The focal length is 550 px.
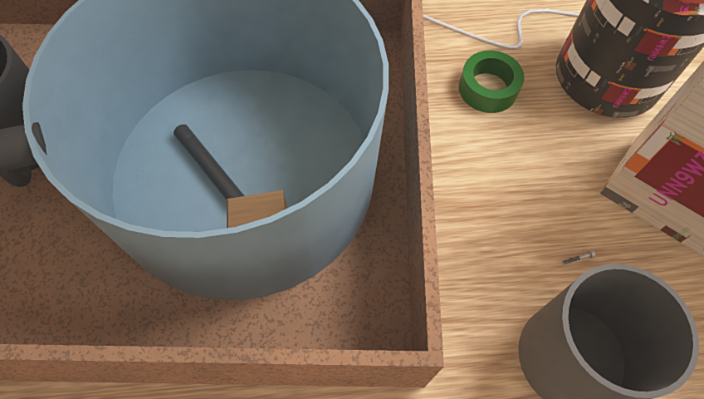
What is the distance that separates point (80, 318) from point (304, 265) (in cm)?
15.3

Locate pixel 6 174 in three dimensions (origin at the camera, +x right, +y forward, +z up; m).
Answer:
(-0.219, 0.347, 0.016)

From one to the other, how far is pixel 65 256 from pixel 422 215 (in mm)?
248

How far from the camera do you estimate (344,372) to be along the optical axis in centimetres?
29.7

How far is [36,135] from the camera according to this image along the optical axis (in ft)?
0.939

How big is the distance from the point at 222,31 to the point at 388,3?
0.136 m

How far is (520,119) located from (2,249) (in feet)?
1.291

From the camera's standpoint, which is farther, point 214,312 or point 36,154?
point 214,312

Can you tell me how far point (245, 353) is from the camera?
27.8 centimetres

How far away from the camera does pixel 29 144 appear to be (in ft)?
0.925

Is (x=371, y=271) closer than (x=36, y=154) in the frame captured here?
No

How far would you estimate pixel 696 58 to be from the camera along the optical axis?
466mm

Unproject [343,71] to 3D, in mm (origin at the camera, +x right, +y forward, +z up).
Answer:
(-6, 394, 93)

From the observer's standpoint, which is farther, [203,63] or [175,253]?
[203,63]

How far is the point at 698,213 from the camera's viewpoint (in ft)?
1.175

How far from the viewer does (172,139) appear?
1.362ft

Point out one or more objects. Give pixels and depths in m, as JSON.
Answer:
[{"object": "pot", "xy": [241, 103], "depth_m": 0.431}, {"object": "bolt", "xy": [589, 253], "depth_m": 0.381}]

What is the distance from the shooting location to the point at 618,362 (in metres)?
0.348
